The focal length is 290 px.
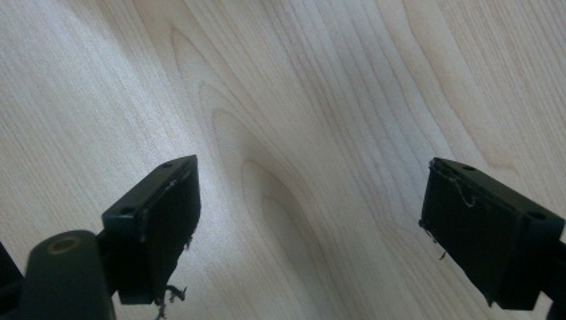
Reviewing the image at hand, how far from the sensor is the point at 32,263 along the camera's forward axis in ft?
0.184

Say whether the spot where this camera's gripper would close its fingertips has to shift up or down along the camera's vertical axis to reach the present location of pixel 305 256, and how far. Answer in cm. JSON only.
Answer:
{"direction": "down", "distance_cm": 4.5}

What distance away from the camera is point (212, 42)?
0.479 ft

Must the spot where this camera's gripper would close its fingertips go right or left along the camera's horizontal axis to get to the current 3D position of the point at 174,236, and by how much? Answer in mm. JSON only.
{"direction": "left", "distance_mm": 39}

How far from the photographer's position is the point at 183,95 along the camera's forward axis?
0.480 feet

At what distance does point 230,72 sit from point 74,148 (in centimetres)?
8.6

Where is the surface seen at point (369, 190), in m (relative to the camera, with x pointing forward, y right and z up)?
(0.156, 0.046, -0.016)

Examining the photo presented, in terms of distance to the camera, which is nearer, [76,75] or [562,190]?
[76,75]

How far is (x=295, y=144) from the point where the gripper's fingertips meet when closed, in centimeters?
4.2

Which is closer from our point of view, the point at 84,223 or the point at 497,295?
the point at 497,295

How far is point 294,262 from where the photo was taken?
0.154m

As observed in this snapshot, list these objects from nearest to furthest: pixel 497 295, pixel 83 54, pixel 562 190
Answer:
pixel 497 295 → pixel 83 54 → pixel 562 190

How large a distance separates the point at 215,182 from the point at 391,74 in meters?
0.109

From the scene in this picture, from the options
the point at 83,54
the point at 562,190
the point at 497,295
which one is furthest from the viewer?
the point at 562,190

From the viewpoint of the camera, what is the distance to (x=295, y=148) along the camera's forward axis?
0.497 ft

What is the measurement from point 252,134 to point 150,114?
2.06 inches

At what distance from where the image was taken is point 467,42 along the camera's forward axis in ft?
0.510

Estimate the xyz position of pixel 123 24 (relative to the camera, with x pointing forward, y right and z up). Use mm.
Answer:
(142, -79, 67)

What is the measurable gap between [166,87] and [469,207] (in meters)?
0.137

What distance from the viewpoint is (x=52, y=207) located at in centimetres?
14.3

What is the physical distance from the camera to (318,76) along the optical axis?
0.494 ft

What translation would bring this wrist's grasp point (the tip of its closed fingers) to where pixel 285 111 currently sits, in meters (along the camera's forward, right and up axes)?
(0.038, -0.008, 0.032)

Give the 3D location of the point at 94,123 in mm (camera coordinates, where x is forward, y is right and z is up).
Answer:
(143, -94, 18)

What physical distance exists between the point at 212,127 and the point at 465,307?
17.2 cm

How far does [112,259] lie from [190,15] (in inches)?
4.89

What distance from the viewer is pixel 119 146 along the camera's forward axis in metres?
0.145

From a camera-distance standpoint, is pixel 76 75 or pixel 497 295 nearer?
pixel 497 295
